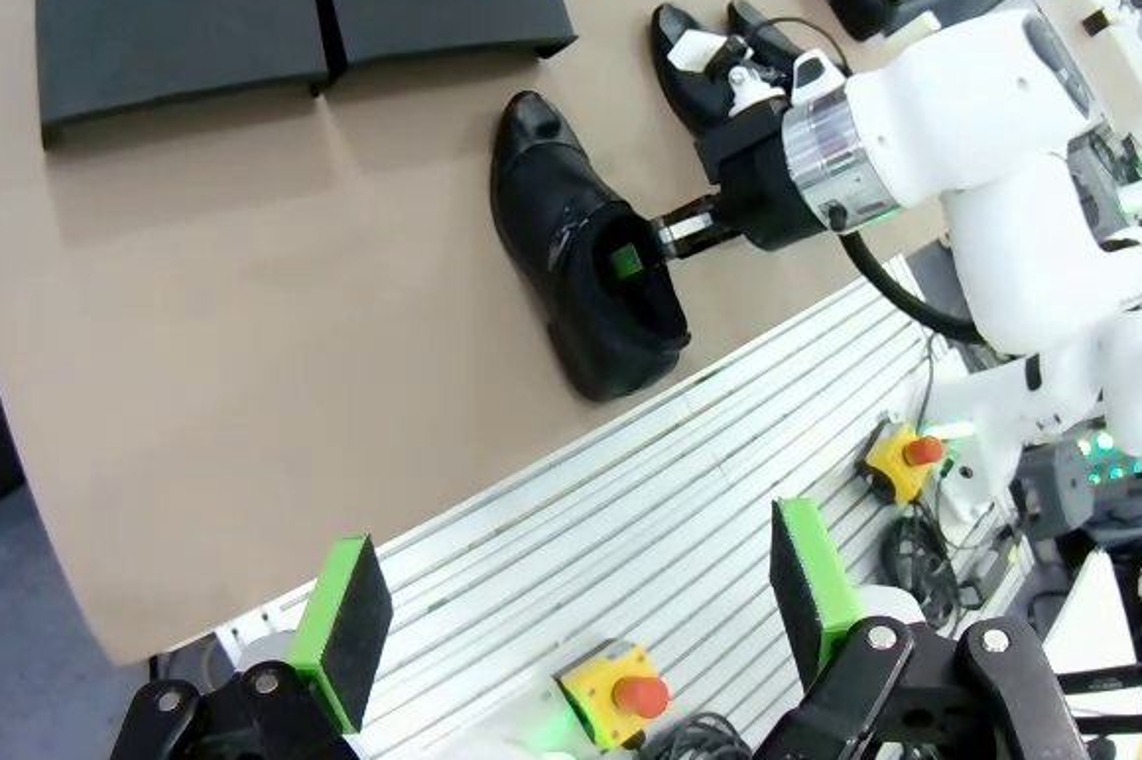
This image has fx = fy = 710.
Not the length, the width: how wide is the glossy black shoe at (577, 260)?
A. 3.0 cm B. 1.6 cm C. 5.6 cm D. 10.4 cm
D. 10.4 cm
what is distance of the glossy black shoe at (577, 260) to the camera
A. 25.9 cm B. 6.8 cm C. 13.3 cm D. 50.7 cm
D. 50.7 cm
